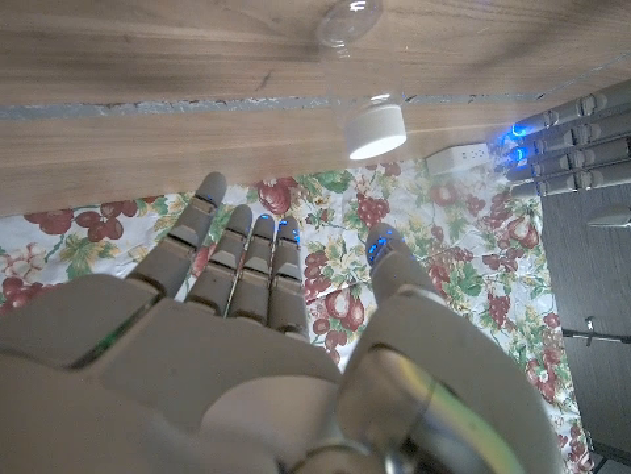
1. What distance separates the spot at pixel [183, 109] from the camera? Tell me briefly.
In this image, the depth of the spot at pixel [183, 109] is roughly 0.232m.
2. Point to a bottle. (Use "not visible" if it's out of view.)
[371, 129]
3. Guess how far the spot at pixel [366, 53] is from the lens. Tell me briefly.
The distance from the camera to the spot at pixel [366, 53] is 0.189m.
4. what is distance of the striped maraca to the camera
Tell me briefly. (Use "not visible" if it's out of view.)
not visible
